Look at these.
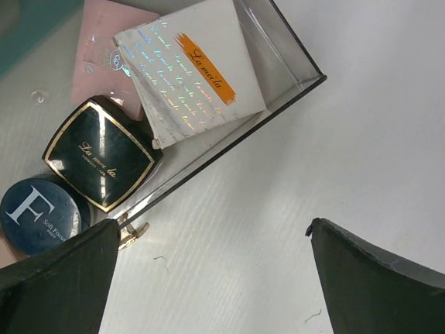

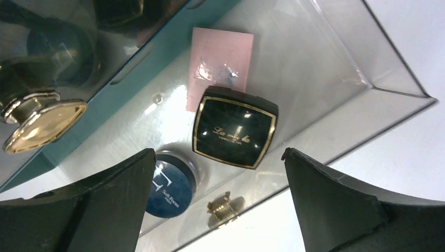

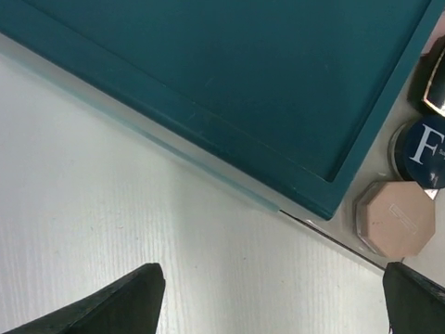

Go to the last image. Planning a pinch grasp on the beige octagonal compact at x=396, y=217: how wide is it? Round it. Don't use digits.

seven centimetres

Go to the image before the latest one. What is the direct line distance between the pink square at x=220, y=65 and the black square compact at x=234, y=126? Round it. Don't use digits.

five centimetres

